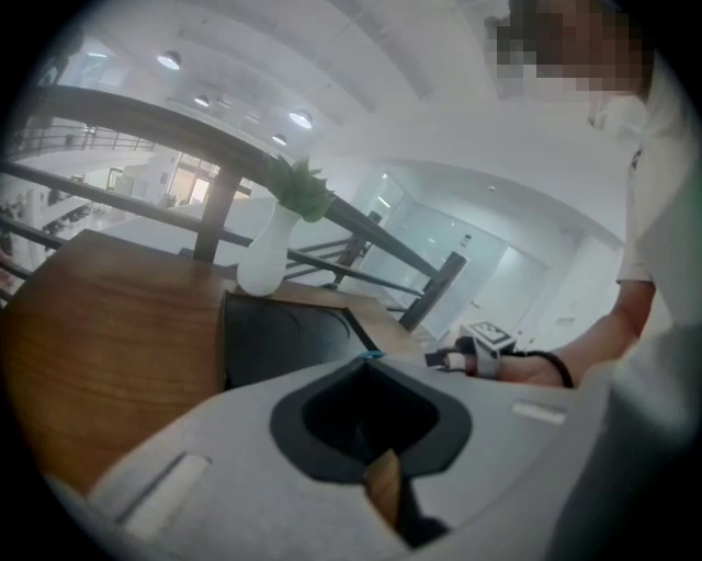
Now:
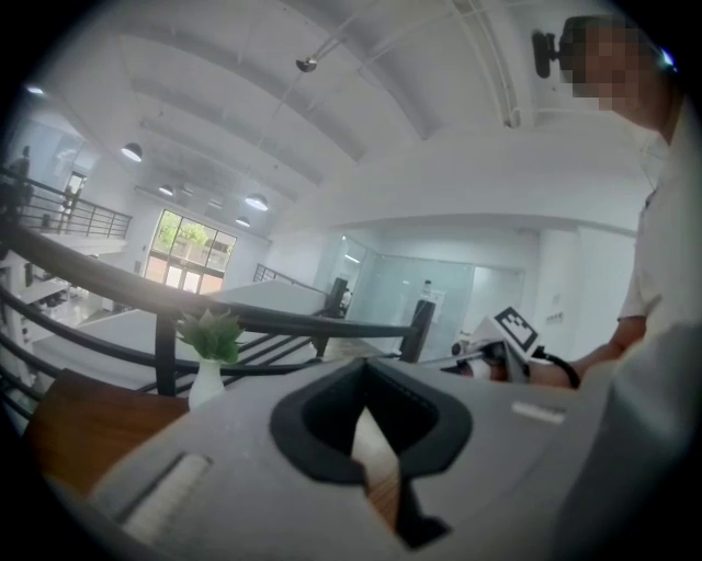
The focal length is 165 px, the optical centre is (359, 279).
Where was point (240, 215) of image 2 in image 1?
[278, 132]
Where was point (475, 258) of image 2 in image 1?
[511, 237]
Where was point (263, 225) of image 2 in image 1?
[301, 145]
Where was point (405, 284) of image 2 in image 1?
[430, 242]
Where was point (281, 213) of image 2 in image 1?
[323, 135]
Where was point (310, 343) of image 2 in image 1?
[330, 271]
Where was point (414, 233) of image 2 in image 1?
[458, 192]
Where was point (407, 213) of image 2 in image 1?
[466, 164]
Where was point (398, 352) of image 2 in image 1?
[421, 293]
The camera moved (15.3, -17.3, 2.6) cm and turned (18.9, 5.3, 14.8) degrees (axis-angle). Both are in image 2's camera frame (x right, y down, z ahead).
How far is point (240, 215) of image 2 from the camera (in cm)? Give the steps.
Match in image 1: (278, 132)
Lens distortion: too large to triangulate
Depth by eye: about 515.7 cm
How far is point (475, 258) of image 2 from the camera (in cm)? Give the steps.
Match in image 1: (511, 237)
Lens distortion: too large to triangulate
Depth by eye: about 296.2 cm
